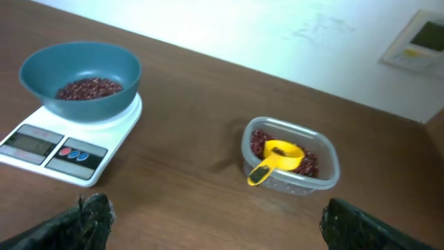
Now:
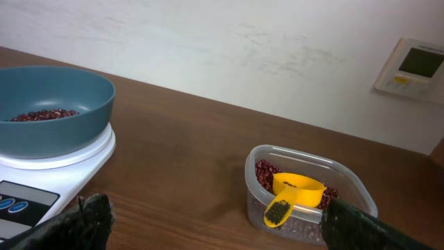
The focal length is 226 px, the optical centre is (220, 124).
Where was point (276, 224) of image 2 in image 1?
[255, 183]
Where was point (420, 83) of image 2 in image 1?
[430, 57]
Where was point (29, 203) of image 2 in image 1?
[89, 154]
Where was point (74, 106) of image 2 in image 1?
[108, 75]
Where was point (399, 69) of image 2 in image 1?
[411, 41]
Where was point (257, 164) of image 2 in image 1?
[254, 133]
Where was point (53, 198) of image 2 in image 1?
[103, 152]
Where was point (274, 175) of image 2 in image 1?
[266, 142]
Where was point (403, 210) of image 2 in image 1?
[374, 173]
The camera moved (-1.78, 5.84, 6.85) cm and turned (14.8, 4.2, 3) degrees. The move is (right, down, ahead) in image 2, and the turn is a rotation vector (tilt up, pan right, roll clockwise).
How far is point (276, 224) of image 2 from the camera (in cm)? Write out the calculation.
Match in image 1: (255, 183)
Lens distortion: small
With the camera's turn undone = (255, 183) rotated by (-14.8, -4.2, -3) degrees = (246, 249)
Parallax in x = 246 - 276 = -30 px
Pixels from centre = 246 - 220 = 26 px
Depth = (focal length * move right - pixels from centre * move ahead) / parallax = (226 * (-1.78) - 26 * 6.85) / (-30) = (-402.28 - 178.1) / (-30) = -580.38 / (-30) = 19.3 cm
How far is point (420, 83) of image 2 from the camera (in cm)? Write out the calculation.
Match in image 1: (430, 57)
Lens distortion: small
With the camera's turn undone = (430, 57) rotated by (-14.8, -4.2, -3) degrees = (391, 110)
Parallax in x = 391 - 420 = -29 px
Pixels from centre = 391 - 220 = 171 px
Depth = (focal length * move right - pixels from centre * move ahead) / parallax = (226 * (-1.78) - 171 * 6.85) / (-29) = (-402.28 - 1171.35) / (-29) = -1573.63 / (-29) = 54.3 cm
